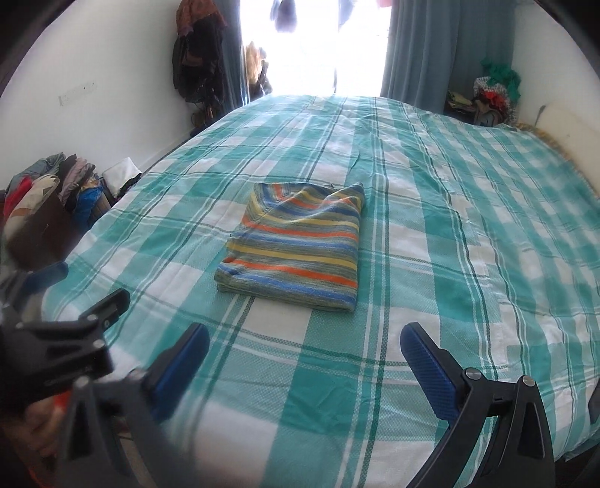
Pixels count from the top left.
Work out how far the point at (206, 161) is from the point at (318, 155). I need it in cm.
31.3cm

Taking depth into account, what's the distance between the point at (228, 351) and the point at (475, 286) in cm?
38.1cm

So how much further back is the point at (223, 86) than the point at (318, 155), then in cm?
118.7cm

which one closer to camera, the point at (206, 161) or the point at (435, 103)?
the point at (206, 161)

